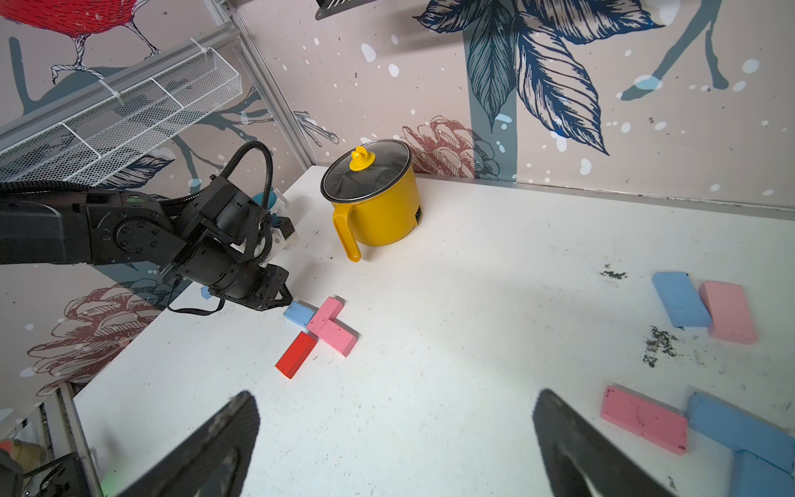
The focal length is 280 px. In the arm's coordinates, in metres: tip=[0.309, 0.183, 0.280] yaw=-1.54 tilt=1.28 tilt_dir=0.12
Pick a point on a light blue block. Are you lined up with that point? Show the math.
Light blue block: pixel (685, 309)
Going straight down, the gripper lands: below the image
Gap right in the image: about 0.260 m
Gap up in the image: about 0.146 m
Image right, in the arm's axes = (cos(yaw), sin(yaw)) = (cos(-1.54), sin(-1.54)) = (0.031, -1.000)
Image up, in the arm's axes = (-sin(yaw), cos(yaw)) = (1.000, 0.031)
Move = gap right * image right + gap up * image up = 0.260 * (0.031, -1.000) + 0.146 * (1.000, 0.031) = (0.154, -0.255) m
Target = tip + move = (0.309, 0.183) + (0.154, -0.255) = (0.463, -0.072) m
Length of the move = sqrt(0.154^2 + (-0.255)^2) = 0.298 m
Lined up (within 0.02 m)? 0.298 >= 0.02, so no
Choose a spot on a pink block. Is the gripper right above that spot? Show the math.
Pink block: pixel (627, 411)
Going straight down, the gripper lands: below the image
Gap right in the image: about 0.158 m
Gap up in the image: about 0.059 m
Image right, in the arm's axes = (cos(yaw), sin(yaw)) = (cos(-1.54), sin(-1.54)) = (0.031, -1.000)
Image up, in the arm's axes = (-sin(yaw), cos(yaw)) = (1.000, 0.031)
Move = gap right * image right + gap up * image up = 0.158 * (0.031, -1.000) + 0.059 * (1.000, 0.031) = (0.064, -0.156) m
Target = tip + move = (0.309, 0.183) + (0.064, -0.156) = (0.373, 0.027) m
Length of the move = sqrt(0.064^2 + (-0.156)^2) = 0.169 m
Lined up (within 0.02 m)? 0.169 >= 0.02, so no
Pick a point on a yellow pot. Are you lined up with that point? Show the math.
Yellow pot: pixel (368, 185)
Going straight down, the gripper lands: below the image
Gap right in the image: about -0.087 m
Gap up in the image: about 0.356 m
Image right, in the arm's axes = (cos(yaw), sin(yaw)) = (cos(-1.54), sin(-1.54)) = (0.031, -1.000)
Image up, in the arm's axes = (-sin(yaw), cos(yaw)) = (1.000, 0.031)
Move = gap right * image right + gap up * image up = -0.087 * (0.031, -1.000) + 0.356 * (1.000, 0.031) = (0.353, 0.098) m
Target = tip + move = (0.309, 0.183) + (0.353, 0.098) = (0.662, 0.281) m
Length of the move = sqrt(0.353^2 + 0.098^2) = 0.366 m
Lined up (within 0.02 m)? 0.366 >= 0.02, so no
